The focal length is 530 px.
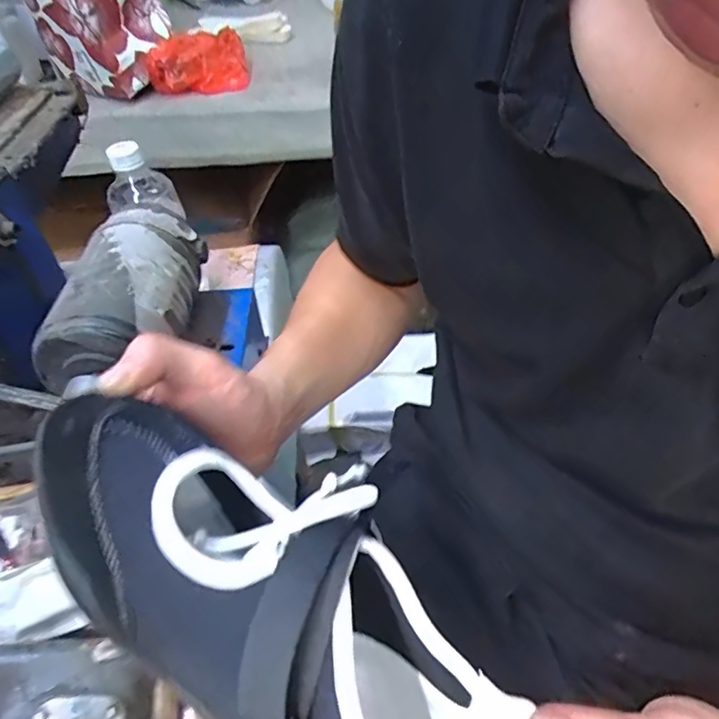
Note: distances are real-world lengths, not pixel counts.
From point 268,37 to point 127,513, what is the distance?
125.6cm

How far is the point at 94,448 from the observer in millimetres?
215

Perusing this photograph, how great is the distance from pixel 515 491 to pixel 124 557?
265 mm

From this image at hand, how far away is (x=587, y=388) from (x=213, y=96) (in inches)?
40.66

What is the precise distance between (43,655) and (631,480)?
14.13 inches

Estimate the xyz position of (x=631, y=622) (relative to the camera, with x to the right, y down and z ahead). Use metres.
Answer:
(0.176, 0.170, 0.345)

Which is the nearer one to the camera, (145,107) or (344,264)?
(344,264)

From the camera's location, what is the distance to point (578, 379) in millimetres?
271

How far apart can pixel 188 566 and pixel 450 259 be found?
0.197m

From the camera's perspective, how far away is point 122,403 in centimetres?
23.8

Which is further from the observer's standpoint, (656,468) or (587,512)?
(587,512)

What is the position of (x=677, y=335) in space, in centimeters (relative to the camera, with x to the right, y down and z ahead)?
(13.6, -1.0, 22.8)

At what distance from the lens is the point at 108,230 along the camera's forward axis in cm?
40.2

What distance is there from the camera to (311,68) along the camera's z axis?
1223mm

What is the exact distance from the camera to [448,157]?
10.39 inches

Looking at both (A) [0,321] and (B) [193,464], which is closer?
(B) [193,464]

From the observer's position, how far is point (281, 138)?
1133 mm

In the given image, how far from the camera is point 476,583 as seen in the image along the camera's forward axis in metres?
0.379

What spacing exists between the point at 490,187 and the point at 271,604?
0.659 ft

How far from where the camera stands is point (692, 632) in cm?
33.9

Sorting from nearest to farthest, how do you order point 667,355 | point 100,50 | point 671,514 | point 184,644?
point 184,644
point 667,355
point 671,514
point 100,50

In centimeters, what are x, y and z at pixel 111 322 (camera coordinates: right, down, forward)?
(-15.9, -2.4, 34.2)

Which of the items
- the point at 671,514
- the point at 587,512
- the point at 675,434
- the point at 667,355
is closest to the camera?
the point at 667,355
